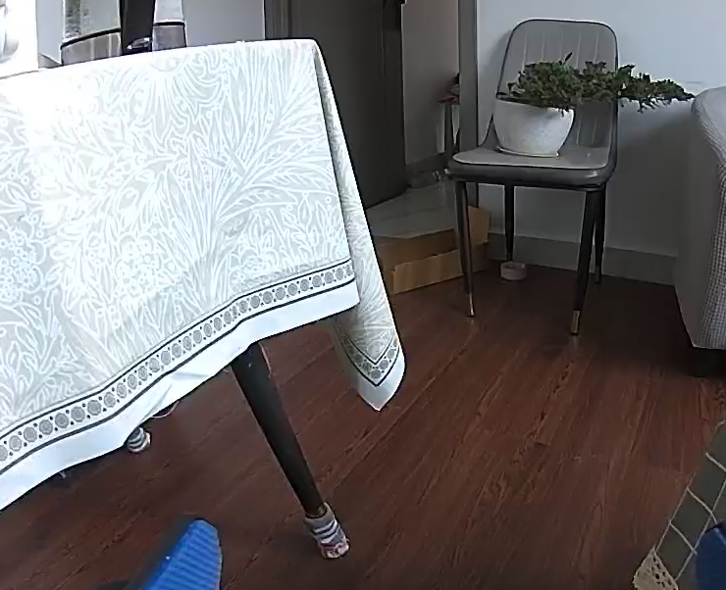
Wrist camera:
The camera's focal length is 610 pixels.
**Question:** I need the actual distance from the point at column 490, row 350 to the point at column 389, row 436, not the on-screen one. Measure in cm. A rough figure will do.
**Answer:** Just about 42 cm.

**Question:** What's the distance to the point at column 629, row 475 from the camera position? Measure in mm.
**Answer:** About 966 mm.

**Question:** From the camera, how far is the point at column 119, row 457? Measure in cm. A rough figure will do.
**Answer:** About 117 cm.

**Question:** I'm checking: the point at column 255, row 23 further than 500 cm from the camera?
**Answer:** No

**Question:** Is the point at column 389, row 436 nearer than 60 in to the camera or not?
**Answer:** Yes

